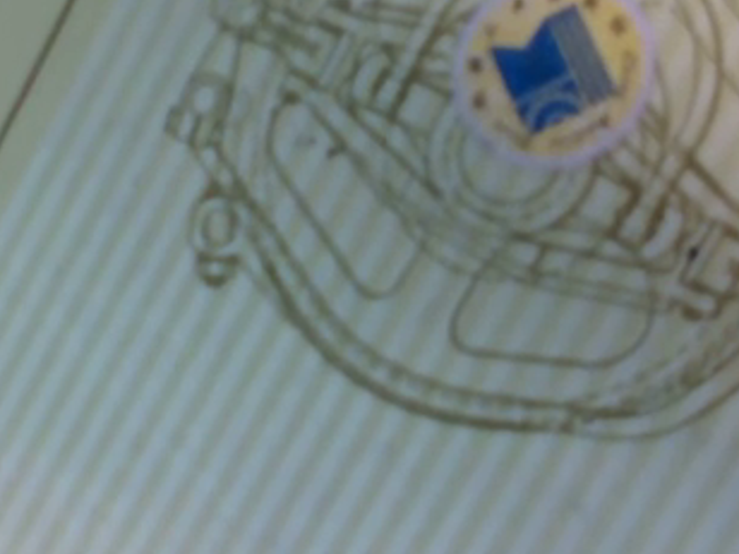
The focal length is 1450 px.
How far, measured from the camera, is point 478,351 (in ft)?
0.42

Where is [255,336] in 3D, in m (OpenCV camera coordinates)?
(-0.010, 0.005, 0.130)

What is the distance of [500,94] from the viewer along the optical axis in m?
0.13

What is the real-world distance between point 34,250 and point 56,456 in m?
0.02

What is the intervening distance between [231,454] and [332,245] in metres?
0.02

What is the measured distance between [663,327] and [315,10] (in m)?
0.04

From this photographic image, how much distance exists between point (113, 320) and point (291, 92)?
1.04 inches

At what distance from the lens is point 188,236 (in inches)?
5.22

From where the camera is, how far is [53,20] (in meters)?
0.14

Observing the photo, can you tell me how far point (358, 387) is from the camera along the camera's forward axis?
0.13m

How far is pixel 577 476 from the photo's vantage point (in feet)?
0.41

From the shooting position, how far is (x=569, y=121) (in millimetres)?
127

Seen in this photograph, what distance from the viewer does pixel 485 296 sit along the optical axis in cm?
12.7

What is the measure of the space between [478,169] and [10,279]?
4.5 centimetres

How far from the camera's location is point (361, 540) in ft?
0.42

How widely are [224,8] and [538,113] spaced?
0.03m

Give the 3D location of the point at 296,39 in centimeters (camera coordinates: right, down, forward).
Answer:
(-0.7, -2.1, 13.2)

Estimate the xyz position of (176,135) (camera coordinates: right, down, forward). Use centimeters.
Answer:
(-1.8, -1.3, 13.4)
